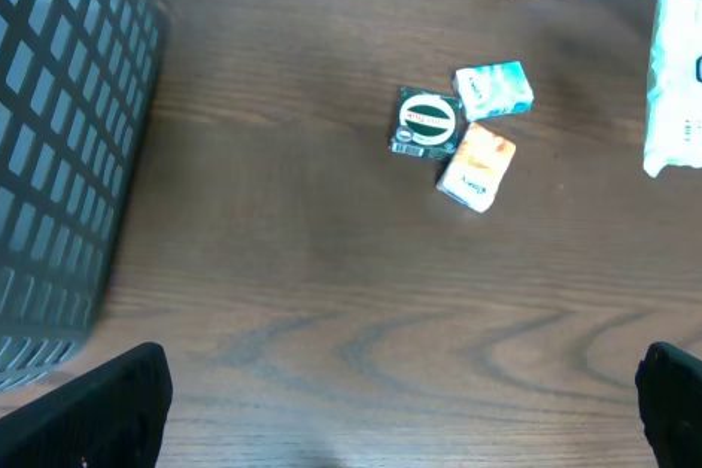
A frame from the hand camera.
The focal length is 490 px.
side offset the teal packet near (x=424, y=139) ... 2.2 cm to the right
TCP to the teal packet near (x=424, y=139) along tool axis ... 38.0 cm
